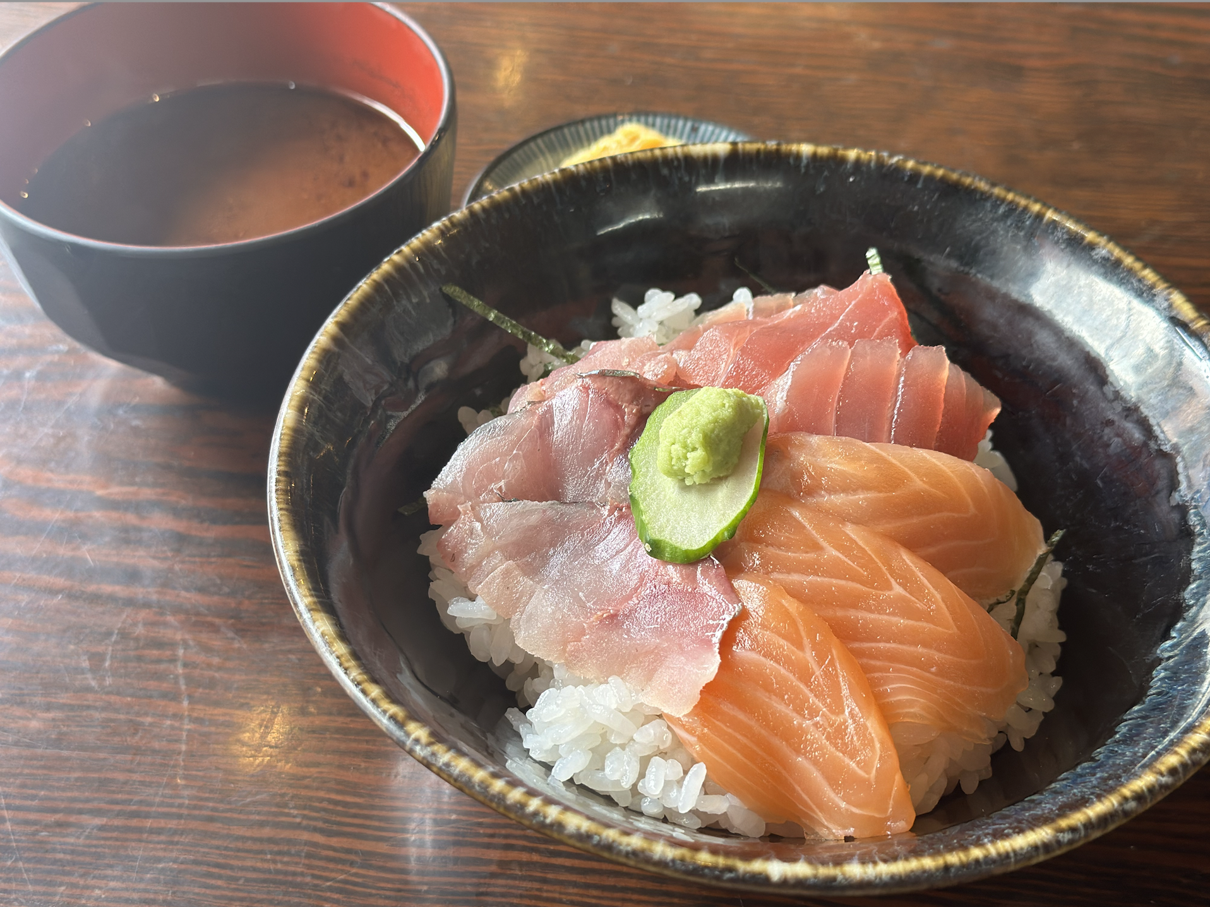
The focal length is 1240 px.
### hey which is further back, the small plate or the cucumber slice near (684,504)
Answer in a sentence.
The small plate is the more distant one.

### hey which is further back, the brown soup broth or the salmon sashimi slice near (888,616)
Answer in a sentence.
The brown soup broth is the more distant one.

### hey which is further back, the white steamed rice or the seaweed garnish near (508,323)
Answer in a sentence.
The seaweed garnish is the more distant one.

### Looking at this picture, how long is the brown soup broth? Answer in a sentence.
I'd say 105 millimeters.

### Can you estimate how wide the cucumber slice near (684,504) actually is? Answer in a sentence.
That'd be about 25 millimeters.

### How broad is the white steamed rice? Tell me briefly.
116 millimeters wide.

